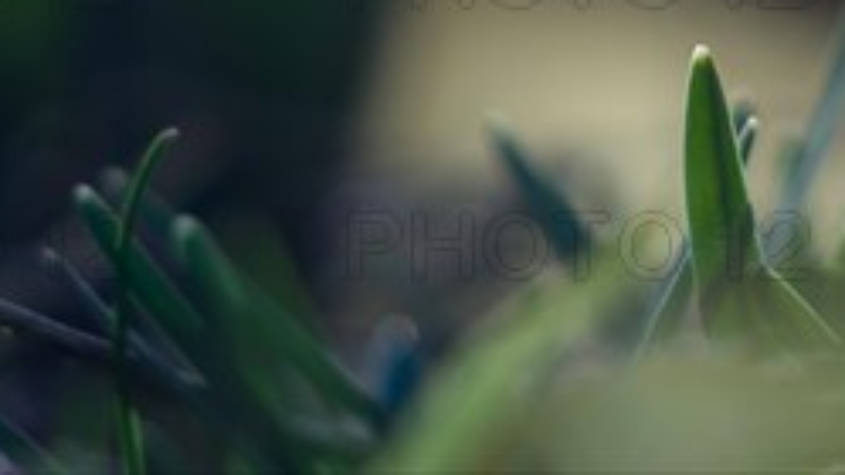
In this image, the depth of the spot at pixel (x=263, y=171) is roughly 49.3 cm.
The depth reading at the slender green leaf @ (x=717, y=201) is 27.4 cm.
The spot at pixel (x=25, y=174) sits 49.0 cm from the camera.
